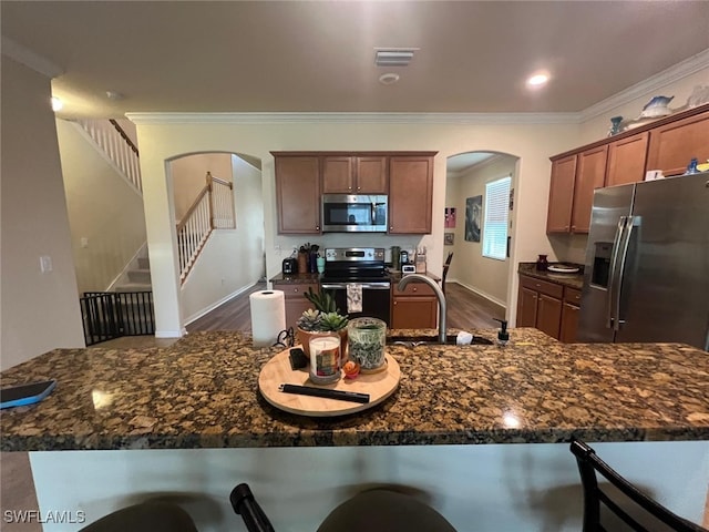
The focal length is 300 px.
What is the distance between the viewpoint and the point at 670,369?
0.97 metres

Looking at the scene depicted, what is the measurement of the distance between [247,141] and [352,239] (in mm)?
1762

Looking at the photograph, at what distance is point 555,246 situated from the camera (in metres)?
3.87

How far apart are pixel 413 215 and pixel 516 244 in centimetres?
148

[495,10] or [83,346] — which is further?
[83,346]

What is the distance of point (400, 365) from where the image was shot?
1.01 meters

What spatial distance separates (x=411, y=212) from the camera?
3.54m

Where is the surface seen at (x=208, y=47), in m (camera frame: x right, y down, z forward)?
(-1.07, -1.61, 2.20)

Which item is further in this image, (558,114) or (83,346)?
(558,114)

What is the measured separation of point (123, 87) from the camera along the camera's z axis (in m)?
2.83

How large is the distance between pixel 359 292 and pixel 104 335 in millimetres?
3471

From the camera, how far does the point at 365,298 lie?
330 centimetres

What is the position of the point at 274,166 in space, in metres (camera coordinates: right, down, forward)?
(-0.99, -1.22, 3.68)

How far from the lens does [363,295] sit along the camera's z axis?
10.8 ft

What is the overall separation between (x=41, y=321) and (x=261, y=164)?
2.53 meters

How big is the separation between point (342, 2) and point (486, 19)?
0.92 m

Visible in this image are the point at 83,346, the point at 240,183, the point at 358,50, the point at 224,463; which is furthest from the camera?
the point at 240,183

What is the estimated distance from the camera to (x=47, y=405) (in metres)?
0.81

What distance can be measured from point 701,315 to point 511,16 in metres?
2.14

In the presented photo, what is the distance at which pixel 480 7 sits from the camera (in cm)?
179

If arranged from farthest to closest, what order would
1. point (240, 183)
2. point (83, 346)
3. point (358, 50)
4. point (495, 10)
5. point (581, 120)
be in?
point (240, 183) → point (581, 120) → point (83, 346) → point (358, 50) → point (495, 10)

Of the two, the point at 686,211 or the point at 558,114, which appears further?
the point at 558,114

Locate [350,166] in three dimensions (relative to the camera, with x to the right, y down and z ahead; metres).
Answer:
(-0.04, -1.15, 3.46)
